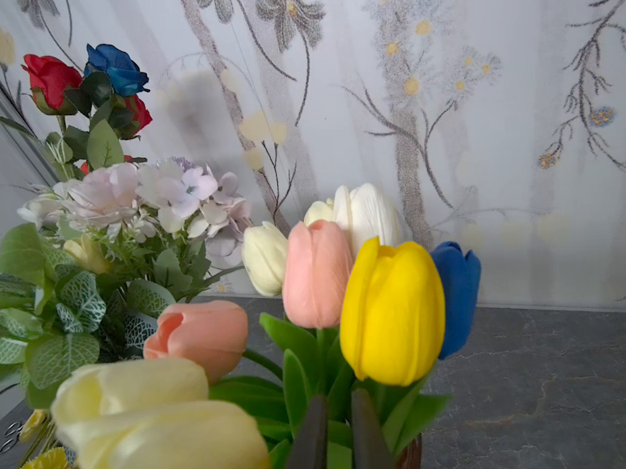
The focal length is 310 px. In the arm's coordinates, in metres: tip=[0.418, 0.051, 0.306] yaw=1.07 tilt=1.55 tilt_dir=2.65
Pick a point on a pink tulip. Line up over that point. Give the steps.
Pink tulip: pixel (320, 257)
Where the gripper would land: below the image
Offset right in the image ≈ -0.001 m
Offset up in the image ≈ 0.053 m
Image right, in the arm's axes = (cos(yaw), sin(yaw)) = (cos(1.07), sin(1.07)) = (0.480, 0.877)
Image up, in the arm's axes = (-sin(yaw), cos(yaw)) = (-0.877, 0.480)
Move = offset right × image right + offset up × image up = -0.001 × (0.480, 0.877) + 0.053 × (-0.877, 0.480) = (-0.047, 0.025) m
New position = tip + move = (0.418, 0.051) + (-0.047, 0.025) = (0.371, 0.076) m
Distance to move = √((-0.047)² + 0.025²) = 0.053 m
Already lined up (within 0.02 m)? 0.053 ≥ 0.02, so no
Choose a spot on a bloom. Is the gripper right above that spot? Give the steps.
Bloom: pixel (365, 216)
Where the gripper would land: below the image
Offset right in the image ≈ 0.021 m
Offset up in the image ≈ 0.076 m
Image right, in the arm's axes = (cos(yaw), sin(yaw)) = (cos(1.07), sin(1.07)) = (0.480, 0.877)
Image up, in the arm's axes = (-sin(yaw), cos(yaw)) = (-0.877, 0.480)
Move = offset right × image right + offset up × image up = 0.021 × (0.480, 0.877) + 0.076 × (-0.877, 0.480) = (-0.057, 0.055) m
New position = tip + move = (0.418, 0.051) + (-0.057, 0.055) = (0.361, 0.106) m
Distance to move = √((-0.057)² + 0.055²) = 0.079 m
Lined up (within 0.02 m)? 0.079 ≥ 0.02, so no
